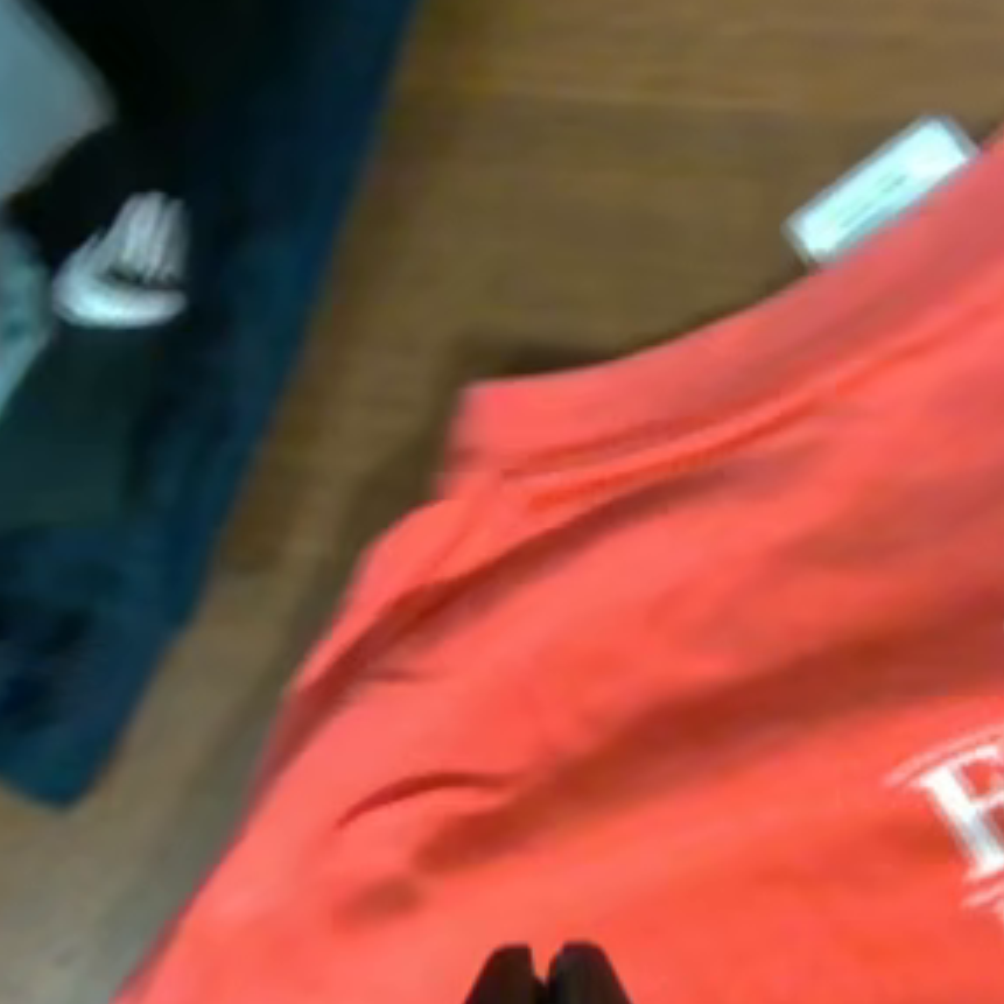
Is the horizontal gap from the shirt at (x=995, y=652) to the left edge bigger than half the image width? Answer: yes
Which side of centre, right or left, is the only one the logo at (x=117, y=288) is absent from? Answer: right
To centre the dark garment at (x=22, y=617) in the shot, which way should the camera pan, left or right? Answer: left
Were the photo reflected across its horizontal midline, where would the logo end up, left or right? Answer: left
